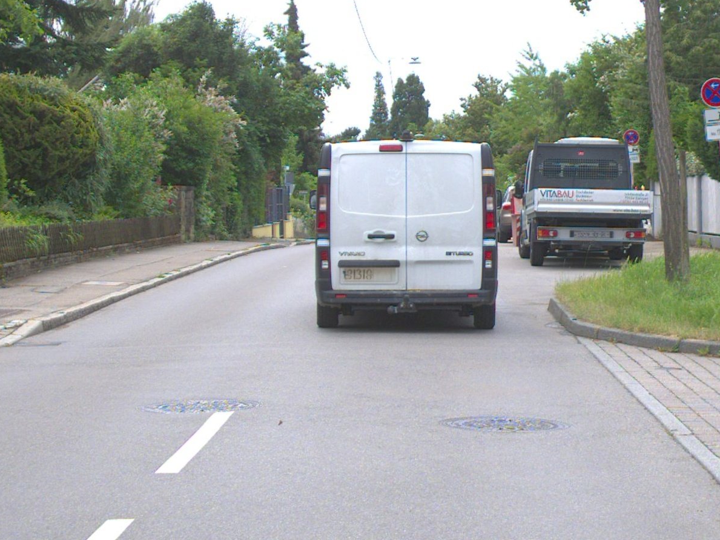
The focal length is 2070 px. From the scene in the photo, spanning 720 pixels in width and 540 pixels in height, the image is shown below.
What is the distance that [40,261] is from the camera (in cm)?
3106

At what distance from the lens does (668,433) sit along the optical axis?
12.8 m

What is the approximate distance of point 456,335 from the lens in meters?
20.3

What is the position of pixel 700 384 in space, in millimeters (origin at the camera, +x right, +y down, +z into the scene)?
(2546, 852, 15467)

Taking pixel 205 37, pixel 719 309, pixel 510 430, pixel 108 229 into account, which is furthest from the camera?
pixel 205 37

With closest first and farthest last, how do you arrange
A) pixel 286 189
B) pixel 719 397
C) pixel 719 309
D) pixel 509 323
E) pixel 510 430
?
pixel 510 430, pixel 719 397, pixel 719 309, pixel 509 323, pixel 286 189

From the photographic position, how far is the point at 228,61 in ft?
213

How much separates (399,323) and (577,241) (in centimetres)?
1581

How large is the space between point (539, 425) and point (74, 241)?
21.9 meters

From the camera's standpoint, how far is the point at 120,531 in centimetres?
900

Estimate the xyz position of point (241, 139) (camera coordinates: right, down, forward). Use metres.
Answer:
(-3.27, -3.60, 57.65)

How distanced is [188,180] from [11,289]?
2664 centimetres

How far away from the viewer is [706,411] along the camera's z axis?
13.7 m

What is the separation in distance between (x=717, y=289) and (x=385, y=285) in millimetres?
3198

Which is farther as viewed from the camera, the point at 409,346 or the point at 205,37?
the point at 205,37

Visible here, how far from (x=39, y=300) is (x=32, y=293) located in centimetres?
170

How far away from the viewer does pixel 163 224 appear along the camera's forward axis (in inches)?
1763

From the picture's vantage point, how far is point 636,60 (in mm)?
56280

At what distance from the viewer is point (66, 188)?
38.1 meters

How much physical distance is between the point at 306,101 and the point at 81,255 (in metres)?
34.8

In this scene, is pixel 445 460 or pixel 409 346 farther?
pixel 409 346

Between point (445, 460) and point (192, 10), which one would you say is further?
point (192, 10)

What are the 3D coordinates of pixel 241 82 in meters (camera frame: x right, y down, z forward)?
(-3.36, -5.25, 58.64)
